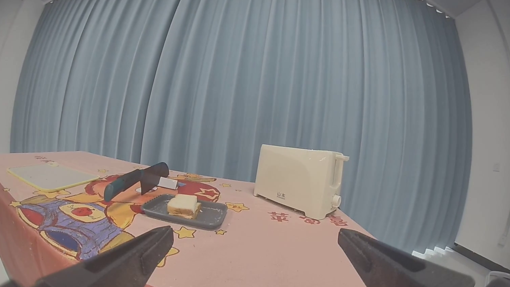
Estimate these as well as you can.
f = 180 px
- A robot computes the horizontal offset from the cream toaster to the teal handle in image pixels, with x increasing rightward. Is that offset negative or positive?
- Negative.
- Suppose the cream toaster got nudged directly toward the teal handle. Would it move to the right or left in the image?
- Left.
